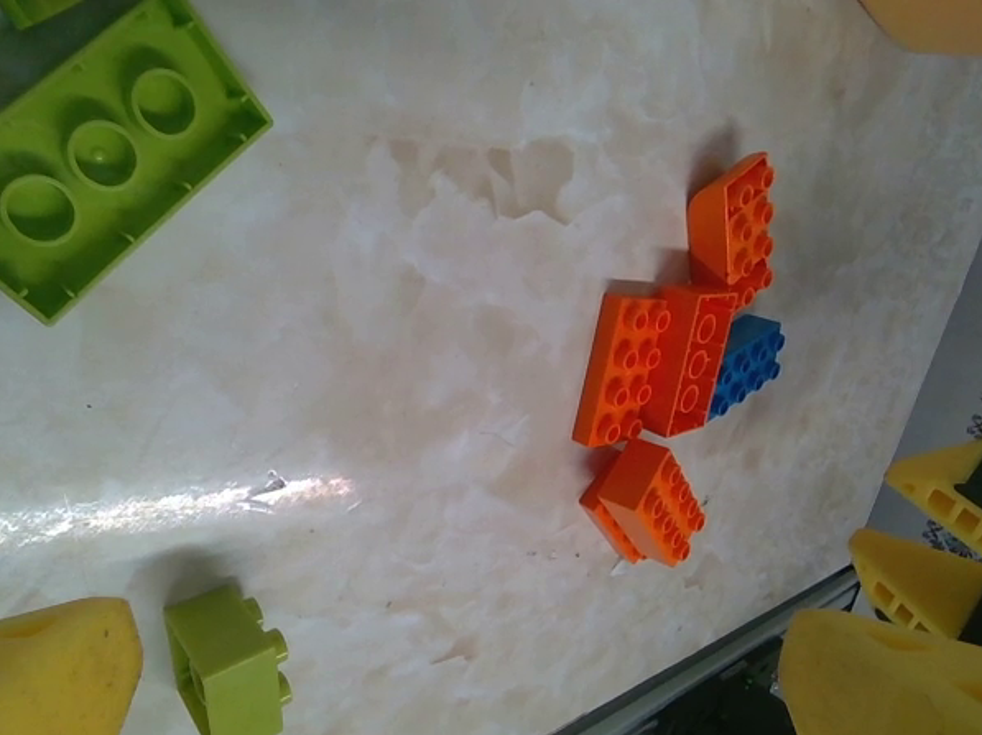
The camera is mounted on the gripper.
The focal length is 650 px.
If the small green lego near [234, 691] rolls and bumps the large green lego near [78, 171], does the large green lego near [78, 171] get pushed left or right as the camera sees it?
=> left
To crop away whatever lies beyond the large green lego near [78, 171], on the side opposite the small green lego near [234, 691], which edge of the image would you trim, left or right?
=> left
